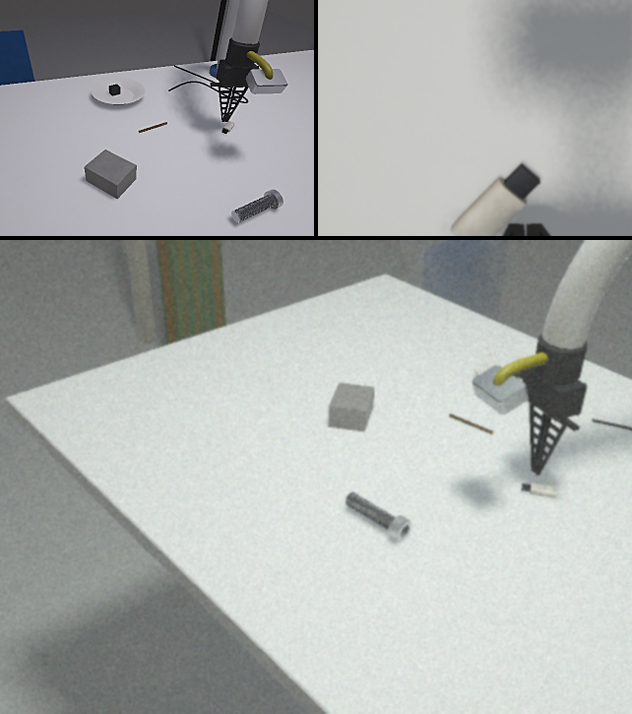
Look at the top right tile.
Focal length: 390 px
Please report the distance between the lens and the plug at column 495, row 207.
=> 17.3 cm
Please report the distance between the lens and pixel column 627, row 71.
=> 16.2 cm
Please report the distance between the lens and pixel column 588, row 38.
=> 16.0 cm
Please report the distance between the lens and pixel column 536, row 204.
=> 18.3 cm
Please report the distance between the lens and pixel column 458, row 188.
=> 18.3 cm
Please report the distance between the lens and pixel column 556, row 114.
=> 17.0 cm
